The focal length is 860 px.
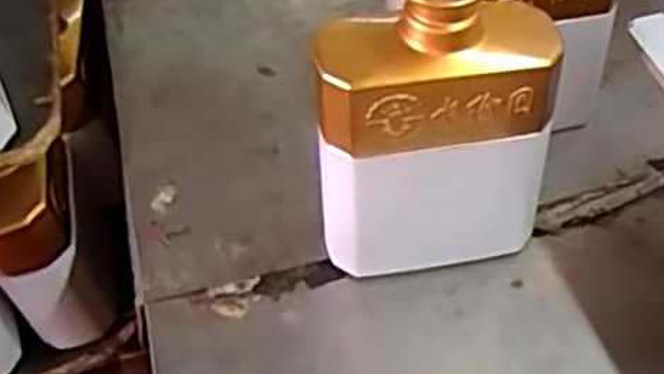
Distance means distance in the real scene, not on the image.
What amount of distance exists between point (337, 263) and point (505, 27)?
0.154m

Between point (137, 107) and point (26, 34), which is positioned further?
point (26, 34)

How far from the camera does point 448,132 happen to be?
15.54 inches

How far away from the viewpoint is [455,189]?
42.7 centimetres

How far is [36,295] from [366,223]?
260 mm

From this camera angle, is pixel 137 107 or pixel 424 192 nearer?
pixel 424 192

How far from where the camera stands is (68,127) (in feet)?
2.122

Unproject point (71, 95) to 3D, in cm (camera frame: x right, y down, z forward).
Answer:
(-18.4, -6.6, 63.9)

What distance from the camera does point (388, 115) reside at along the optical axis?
0.382 meters

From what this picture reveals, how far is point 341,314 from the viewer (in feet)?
1.478

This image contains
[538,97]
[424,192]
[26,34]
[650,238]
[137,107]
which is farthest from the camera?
[26,34]

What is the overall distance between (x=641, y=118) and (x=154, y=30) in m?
0.338

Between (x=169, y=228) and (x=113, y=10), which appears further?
(x=113, y=10)

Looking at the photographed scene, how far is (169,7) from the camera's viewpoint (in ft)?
2.060

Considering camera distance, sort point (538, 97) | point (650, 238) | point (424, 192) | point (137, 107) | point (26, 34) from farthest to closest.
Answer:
point (26, 34) → point (137, 107) → point (650, 238) → point (424, 192) → point (538, 97)

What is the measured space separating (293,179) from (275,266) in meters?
0.061

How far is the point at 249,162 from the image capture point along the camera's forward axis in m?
0.524

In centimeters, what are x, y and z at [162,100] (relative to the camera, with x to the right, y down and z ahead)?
(-10.9, -5.7, 57.8)

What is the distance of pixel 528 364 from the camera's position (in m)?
0.422

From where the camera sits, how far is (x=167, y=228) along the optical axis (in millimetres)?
498

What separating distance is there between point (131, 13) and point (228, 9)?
2.69 inches

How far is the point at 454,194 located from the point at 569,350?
9.7 cm

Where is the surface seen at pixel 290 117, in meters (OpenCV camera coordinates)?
(-0.025, -0.044, 0.550)
